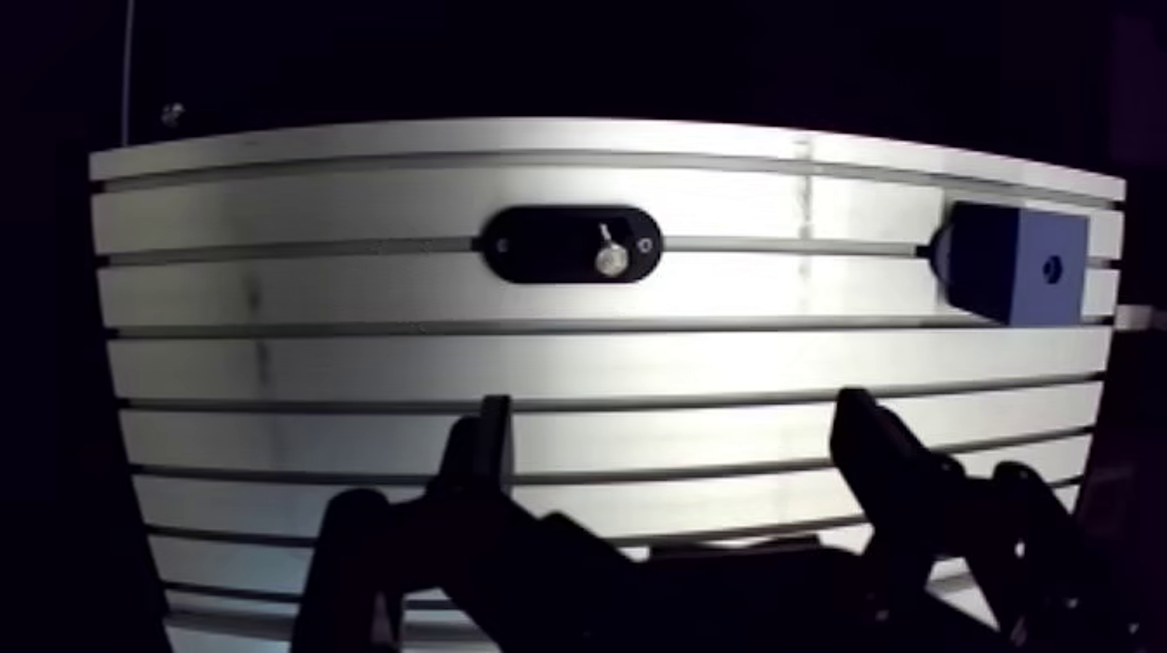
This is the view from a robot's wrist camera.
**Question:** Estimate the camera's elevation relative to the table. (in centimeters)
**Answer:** 39.2 centimetres

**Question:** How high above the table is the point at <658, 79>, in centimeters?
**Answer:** 0.0 centimetres

